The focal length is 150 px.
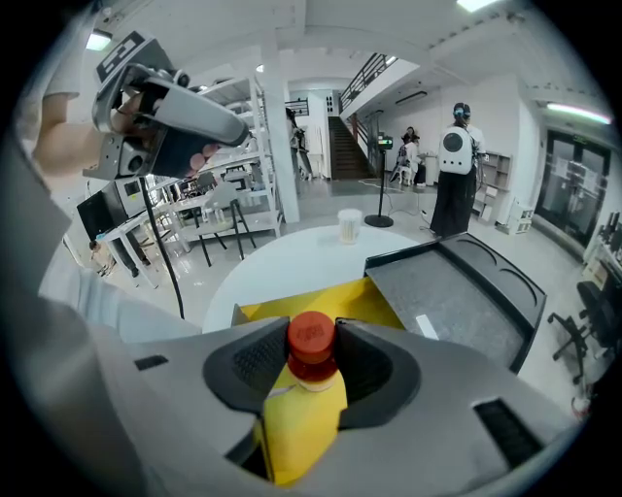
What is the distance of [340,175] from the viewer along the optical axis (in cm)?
408.2

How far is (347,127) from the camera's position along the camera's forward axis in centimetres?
510.9

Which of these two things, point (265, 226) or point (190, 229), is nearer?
point (265, 226)

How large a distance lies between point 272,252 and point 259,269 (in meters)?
0.06

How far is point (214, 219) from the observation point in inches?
51.86

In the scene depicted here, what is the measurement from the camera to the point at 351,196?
7.492 ft

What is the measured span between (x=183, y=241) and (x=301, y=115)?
8.11m

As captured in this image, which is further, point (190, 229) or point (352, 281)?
point (190, 229)

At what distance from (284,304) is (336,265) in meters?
0.16

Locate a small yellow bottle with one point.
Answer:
(303, 409)

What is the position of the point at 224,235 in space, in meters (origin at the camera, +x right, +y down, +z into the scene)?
(-1.286, -0.149, 1.985)

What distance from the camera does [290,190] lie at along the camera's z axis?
207.9 centimetres

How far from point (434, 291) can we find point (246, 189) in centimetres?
196.4

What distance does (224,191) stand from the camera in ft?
4.59

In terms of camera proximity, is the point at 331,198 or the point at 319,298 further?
the point at 331,198

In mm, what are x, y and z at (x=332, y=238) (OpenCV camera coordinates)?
(61, -20, 406)

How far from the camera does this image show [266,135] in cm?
167.2

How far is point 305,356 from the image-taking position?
80 millimetres
